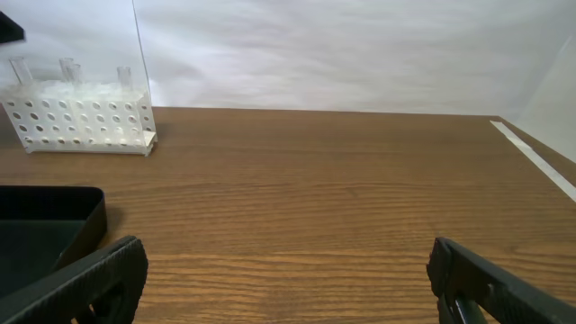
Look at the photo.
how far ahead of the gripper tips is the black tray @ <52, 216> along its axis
15.2cm.
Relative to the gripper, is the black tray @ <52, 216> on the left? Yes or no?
Yes.
